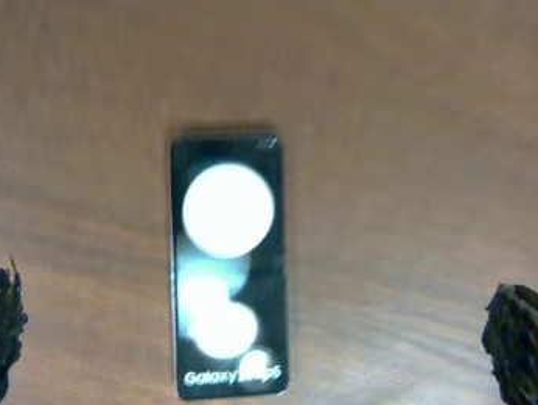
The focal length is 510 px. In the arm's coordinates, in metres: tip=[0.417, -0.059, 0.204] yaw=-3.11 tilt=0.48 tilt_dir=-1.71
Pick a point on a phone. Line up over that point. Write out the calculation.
Phone: pixel (227, 200)
Spot straight below the gripper: (231, 189)
Error right in the picture ≈ -0.003 m
Error up in the picture ≈ -0.007 m
Picture right, in the arm's axes = (cos(yaw), sin(yaw)) = (cos(-3.11), sin(-3.11)) = (-1.000, -0.032)
Picture up, in the arm's axes = (-sin(yaw), cos(yaw)) = (0.032, -1.000)
Move = error right × picture right + error up × picture up = -0.003 × (-1.000, -0.032) + (-0.007) × (0.032, -1.000) = (0.003, 0.007) m
Goal = tip + move = (0.417, -0.059) + (0.003, 0.007) = (0.420, -0.052) m
Distance to move = √(0.003² + 0.007²) = 0.008 m
Lined up before the move (within 0.02 m)? 0.008 < 0.02, so yes
